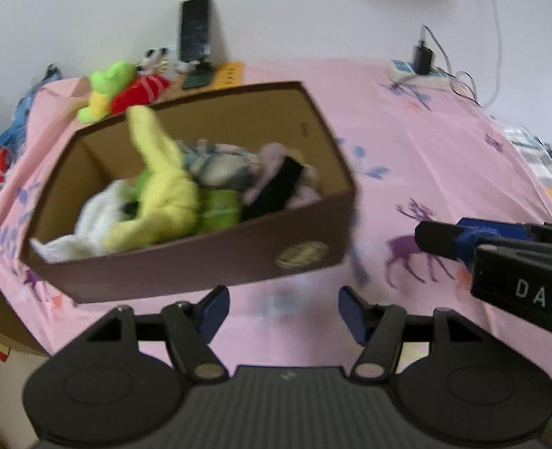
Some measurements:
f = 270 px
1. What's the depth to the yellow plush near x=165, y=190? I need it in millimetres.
209 millimetres
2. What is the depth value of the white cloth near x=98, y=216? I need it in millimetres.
213 millimetres
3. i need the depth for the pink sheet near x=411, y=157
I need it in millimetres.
373 millimetres
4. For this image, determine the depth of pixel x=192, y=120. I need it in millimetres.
325 millimetres
